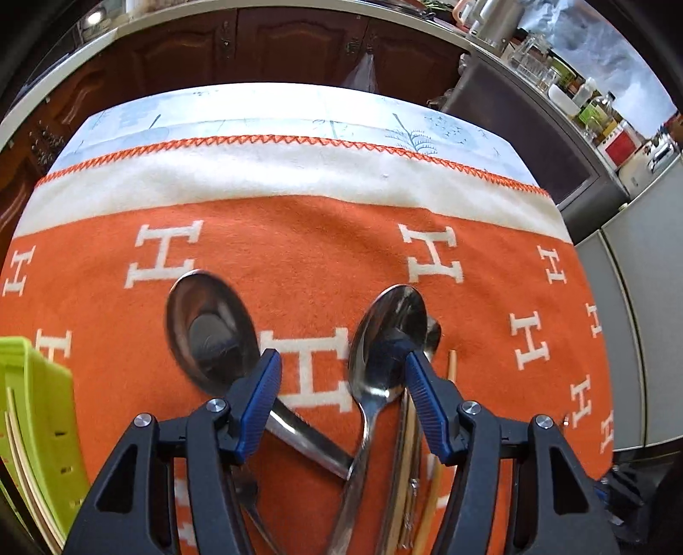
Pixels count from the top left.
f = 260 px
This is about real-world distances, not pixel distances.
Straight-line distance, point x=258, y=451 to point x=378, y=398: 6.6 cm.
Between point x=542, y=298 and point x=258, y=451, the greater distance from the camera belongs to point x=542, y=298.
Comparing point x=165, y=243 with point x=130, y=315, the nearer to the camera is point x=130, y=315.
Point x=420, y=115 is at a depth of 27.3 cm.
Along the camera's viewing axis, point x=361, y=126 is 22.7 cm out.
